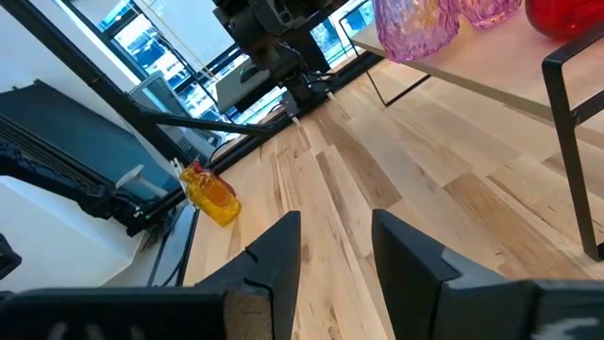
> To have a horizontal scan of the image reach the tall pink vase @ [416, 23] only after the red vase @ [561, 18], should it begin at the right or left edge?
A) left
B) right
B)
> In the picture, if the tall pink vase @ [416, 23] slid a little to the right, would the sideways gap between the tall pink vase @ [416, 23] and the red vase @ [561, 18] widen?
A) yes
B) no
B)
